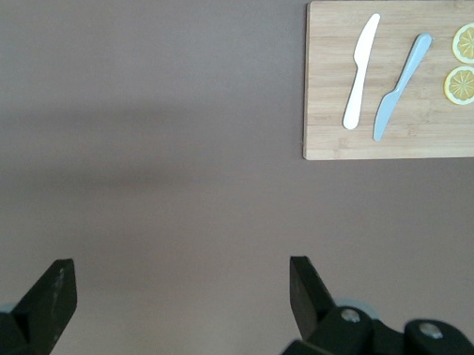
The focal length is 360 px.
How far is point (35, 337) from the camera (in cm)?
11.5
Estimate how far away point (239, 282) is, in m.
0.60
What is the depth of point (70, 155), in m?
0.56
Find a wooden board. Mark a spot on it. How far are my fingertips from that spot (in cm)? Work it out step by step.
Where the fingertips would meet: at (183, 263), depth ≈ 16.4 cm
Wooden board: at (428, 125), depth ≈ 56.2 cm
Ahead = object depth - fingertip depth = 56.2 - 16.4 = 39.8 cm
Right of the fingertips ≈ 35.6 cm
Down from the fingertips ≈ -6.9 cm
Distance = √(ahead² + right² + down²) = √(39.8² + 35.6² + (-6.9)²) = 53.8 cm
